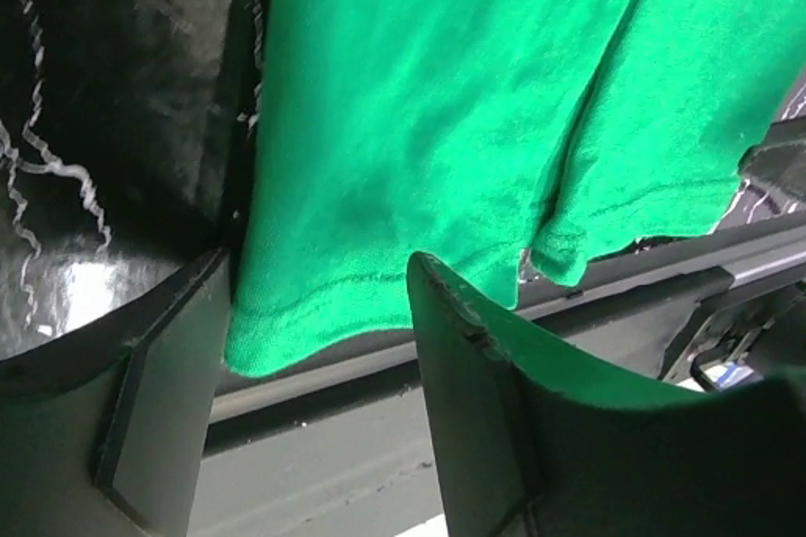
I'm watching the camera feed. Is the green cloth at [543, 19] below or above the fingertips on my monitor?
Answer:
Above
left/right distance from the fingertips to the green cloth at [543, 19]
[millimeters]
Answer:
Right 57mm
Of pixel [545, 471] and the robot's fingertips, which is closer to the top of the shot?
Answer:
The robot's fingertips
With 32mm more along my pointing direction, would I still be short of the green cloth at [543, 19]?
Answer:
Yep
